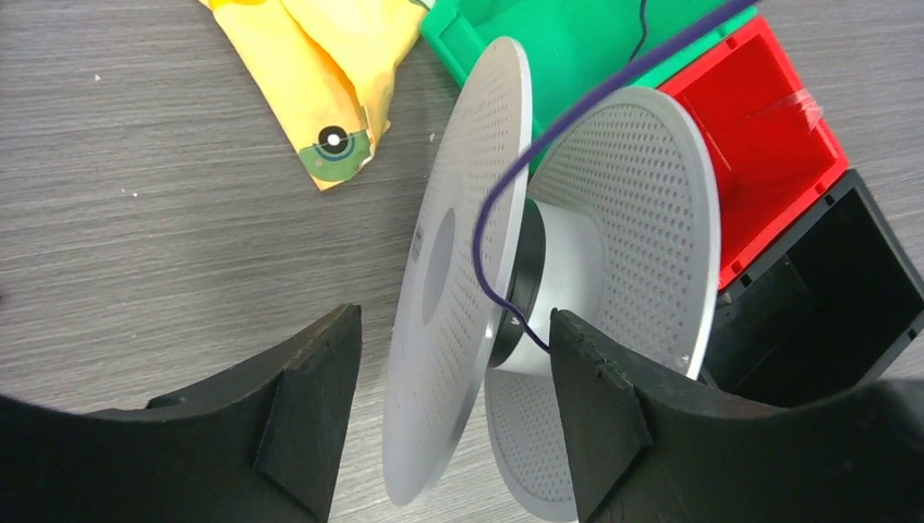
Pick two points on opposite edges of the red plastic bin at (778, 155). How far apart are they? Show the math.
Real span ~ 12.0 cm
Opposite edges: (689, 65), (786, 228)
Span in pixels = sqrt((786 - 689)**2 + (228 - 65)**2) = 190 px
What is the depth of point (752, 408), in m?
0.07
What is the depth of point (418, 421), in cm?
16.9
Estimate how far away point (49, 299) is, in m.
0.26
